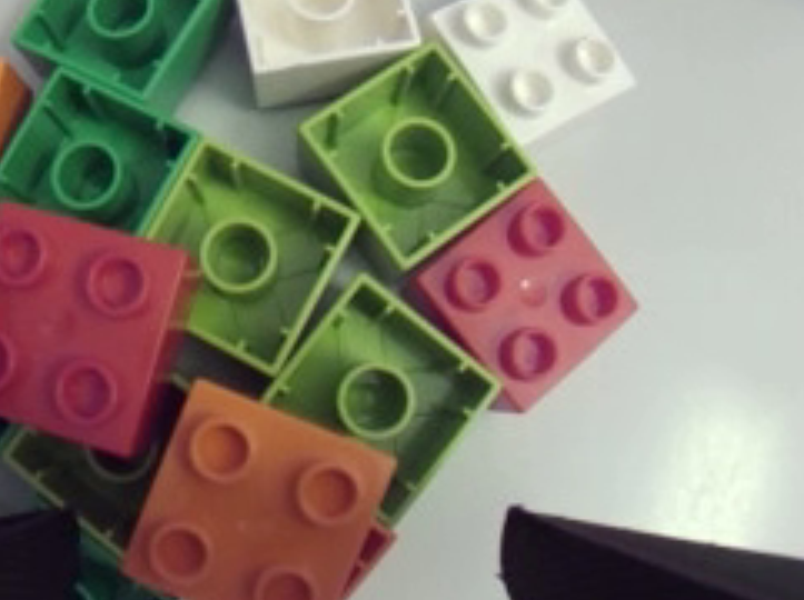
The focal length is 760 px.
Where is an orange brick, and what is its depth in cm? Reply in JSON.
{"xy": [258, 511], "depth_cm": 10.5}
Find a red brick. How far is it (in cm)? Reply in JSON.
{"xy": [65, 325], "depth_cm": 10.7}
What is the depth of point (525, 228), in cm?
12.9
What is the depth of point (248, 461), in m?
0.10
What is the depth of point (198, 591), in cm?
10.5
